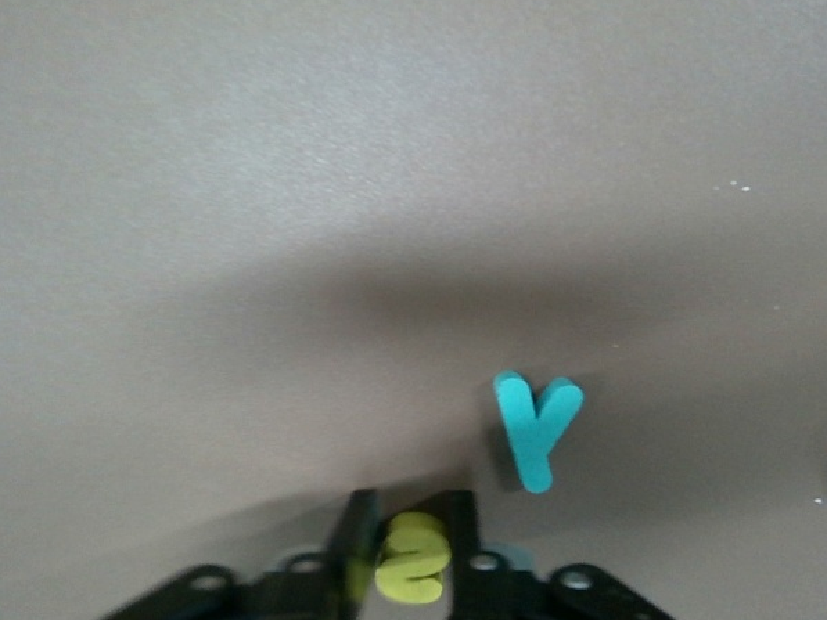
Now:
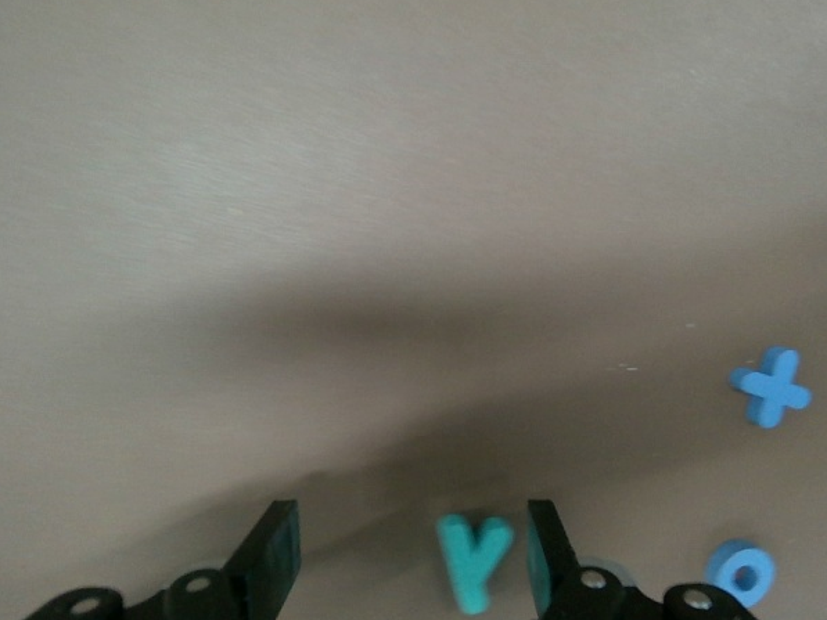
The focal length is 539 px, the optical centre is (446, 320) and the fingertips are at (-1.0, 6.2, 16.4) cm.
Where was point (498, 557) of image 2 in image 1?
[565, 424]
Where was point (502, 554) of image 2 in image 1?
[570, 421]
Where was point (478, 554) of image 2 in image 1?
[542, 420]
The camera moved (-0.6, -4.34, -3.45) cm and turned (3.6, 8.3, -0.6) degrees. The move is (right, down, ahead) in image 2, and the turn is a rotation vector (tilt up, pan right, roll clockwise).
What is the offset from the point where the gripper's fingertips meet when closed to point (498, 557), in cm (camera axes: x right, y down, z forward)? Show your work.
Match in image 1: (565, 424)
Lens distortion: small
Corrected for the turn = (565, 424) rotated by (-3.6, -8.3, 0.6) degrees = (485, 458)
Shift in y = 458 - 557 = -99 px
Pixels from centre = 458 - 320 = 138 px
Depth = (focal length × move down - pixels from centre × move ahead) / shift = (539 × (-4.34) - 138 × (-3.45)) / (-99) = (-2339.26 - (-476.1)) / (-99) = -1863.16 / (-99) = 18.8 cm
Right of the camera = (x - centre x) × depth / focal length = (498 - 446) × 18.8 / 539 = 1.8 cm
Down from the camera = (y - centre y) × depth / focal length = (557 - 320) × 18.8 / 539 = 8.3 cm
From the fingertips = (right, down, depth) - fingertips = (1.8, 8.3, 18.8) - (-1.0, 6.2, 16.4) = (2.8, 2.1, 2.4) cm
If I closed now, would that point be between the fingertips? no
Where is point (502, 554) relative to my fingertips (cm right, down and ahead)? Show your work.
Match in image 1: (570, 421)
Lens distortion: small
Corrected for the turn = (570, 421) rotated by (-3.6, -8.3, 0.6) degrees = (490, 455)
Shift in y = 455 - 554 = -99 px
Pixels from centre = 455 - 320 = 135 px
Depth = (focal length × move down - pixels from centre × move ahead) / shift = (539 × (-4.34) - 135 × (-3.45)) / (-99) = (-2339.26 - (-465.75)) / (-99) = -1873.51 / (-99) = 18.9 cm
Right of the camera = (x - centre x) × depth / focal length = (502 - 446) × 18.9 / 539 = 2.0 cm
Down from the camera = (y - centre y) × depth / focal length = (554 - 320) × 18.9 / 539 = 8.2 cm
From the fingertips = (right, down, depth) - fingertips = (2.0, 8.2, 18.9) - (-1.0, 6.2, 16.4) = (3.0, 2.0, 2.5) cm
If I closed now, would that point be between the fingertips? no
